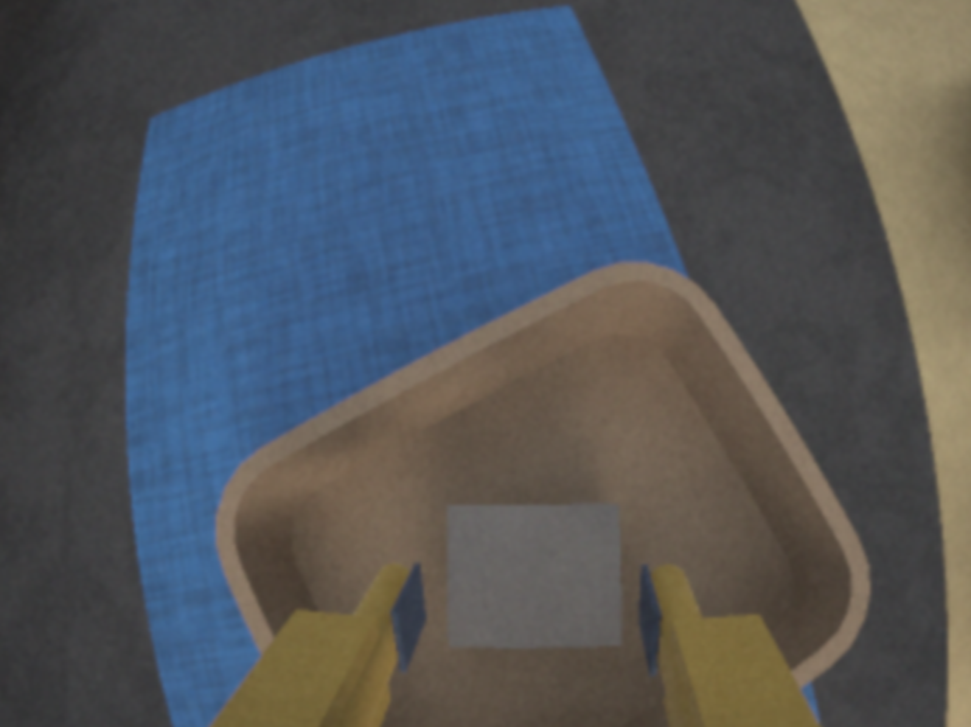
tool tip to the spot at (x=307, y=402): 0.133 meters
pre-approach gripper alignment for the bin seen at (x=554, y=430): Right by 0.006 meters; up by 0.033 meters
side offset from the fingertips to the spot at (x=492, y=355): Left by 0.014 meters
